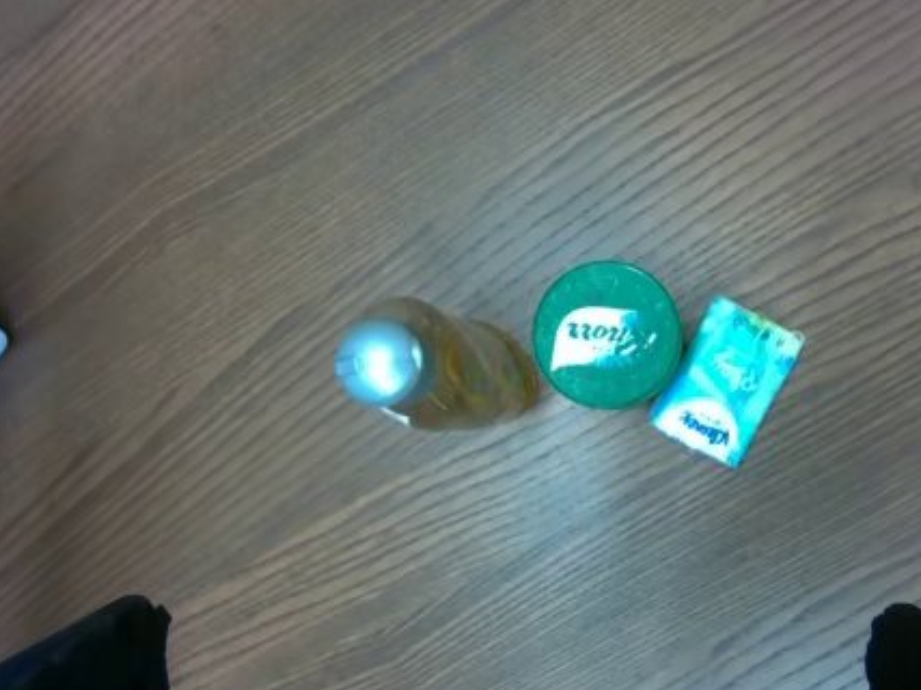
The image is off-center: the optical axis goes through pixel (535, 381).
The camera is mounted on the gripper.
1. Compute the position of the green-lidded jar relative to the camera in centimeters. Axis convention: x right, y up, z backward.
(3.1, 2.2, -29.9)
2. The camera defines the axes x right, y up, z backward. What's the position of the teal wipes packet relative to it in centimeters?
(8.8, -1.4, -35.2)
